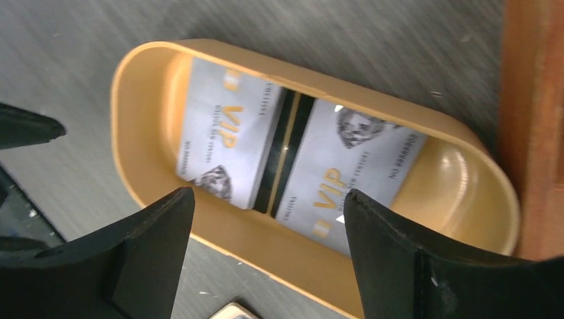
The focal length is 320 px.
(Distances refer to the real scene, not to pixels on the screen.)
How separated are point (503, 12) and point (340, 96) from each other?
0.073 metres

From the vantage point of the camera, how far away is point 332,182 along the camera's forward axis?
173 mm

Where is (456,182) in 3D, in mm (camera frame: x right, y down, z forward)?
(82, 11, 153)

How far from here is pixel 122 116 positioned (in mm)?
171

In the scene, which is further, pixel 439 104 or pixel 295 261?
pixel 295 261

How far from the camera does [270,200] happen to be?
192 mm

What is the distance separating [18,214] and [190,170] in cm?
26.2

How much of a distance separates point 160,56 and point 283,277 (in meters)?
0.131

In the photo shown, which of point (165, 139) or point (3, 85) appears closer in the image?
point (165, 139)

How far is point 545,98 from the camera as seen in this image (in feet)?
0.306

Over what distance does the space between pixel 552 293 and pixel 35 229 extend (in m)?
0.417

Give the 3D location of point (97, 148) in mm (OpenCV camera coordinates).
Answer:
(-146, -9, 248)

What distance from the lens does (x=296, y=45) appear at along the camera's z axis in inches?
6.39

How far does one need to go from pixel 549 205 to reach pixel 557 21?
55 millimetres

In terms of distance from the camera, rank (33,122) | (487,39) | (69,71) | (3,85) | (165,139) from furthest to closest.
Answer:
(3,85)
(69,71)
(165,139)
(33,122)
(487,39)

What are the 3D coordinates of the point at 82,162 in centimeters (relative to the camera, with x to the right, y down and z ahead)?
(-16.7, 0.3, 26.2)

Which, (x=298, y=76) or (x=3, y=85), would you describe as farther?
(x=3, y=85)

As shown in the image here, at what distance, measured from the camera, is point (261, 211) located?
0.649 feet

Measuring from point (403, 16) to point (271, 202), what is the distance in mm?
118

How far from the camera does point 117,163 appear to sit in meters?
0.180

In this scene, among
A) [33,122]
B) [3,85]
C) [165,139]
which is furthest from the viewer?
[3,85]

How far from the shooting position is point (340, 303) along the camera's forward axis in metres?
0.161

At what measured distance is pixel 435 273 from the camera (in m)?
0.068
